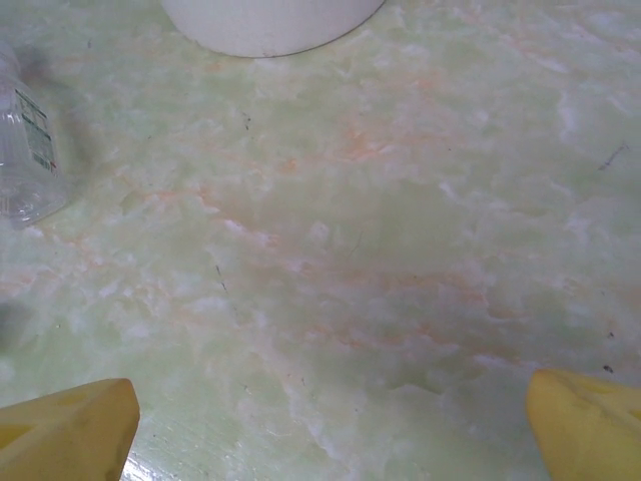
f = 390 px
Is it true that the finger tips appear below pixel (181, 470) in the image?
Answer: No.
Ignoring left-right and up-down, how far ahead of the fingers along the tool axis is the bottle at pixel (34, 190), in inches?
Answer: Around 7.4 inches.
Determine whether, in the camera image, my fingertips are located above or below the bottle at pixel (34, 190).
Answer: Below.
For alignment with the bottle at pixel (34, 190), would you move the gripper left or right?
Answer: Left.
